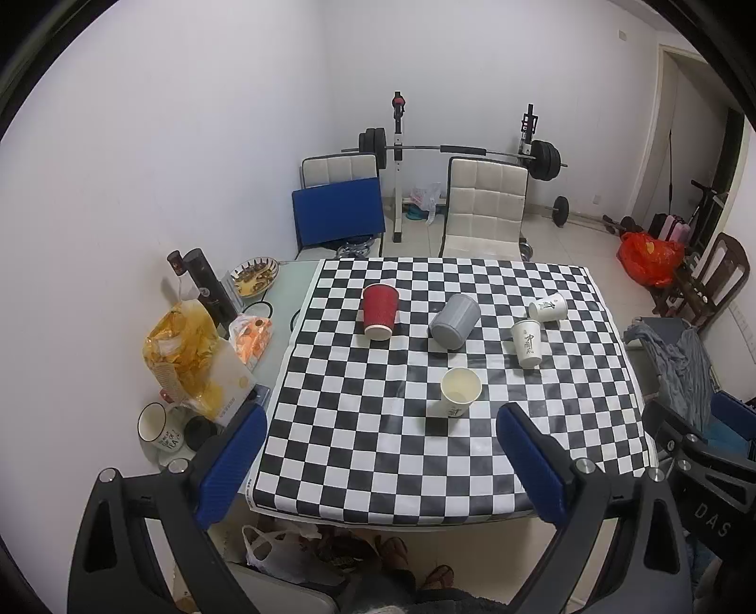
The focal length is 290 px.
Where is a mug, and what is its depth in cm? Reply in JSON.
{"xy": [158, 428], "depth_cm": 46.8}
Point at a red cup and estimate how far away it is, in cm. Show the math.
Location: (379, 312)
Edges: (374, 340), (382, 283)
Size in the image = √((382 − 374)² + (340 − 283)²) = 58 px
True size ≈ 13.2 cm
Distance = focal length × true size / size in the image = 290 × 13.2 / 58 = 66.0 cm
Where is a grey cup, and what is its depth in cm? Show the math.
Location: (455, 321)
Edges: (439, 343), (474, 298)
Size in the image = √((474 − 439)² + (343 − 298)²) = 57 px
True size ≈ 13.0 cm
Distance = focal length × true size / size in the image = 290 × 13.0 / 57 = 66.1 cm
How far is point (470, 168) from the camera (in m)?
1.209
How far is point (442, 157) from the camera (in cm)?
213.4
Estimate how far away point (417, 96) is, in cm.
178.9
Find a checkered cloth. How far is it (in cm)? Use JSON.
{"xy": [378, 454], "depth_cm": 50.5}
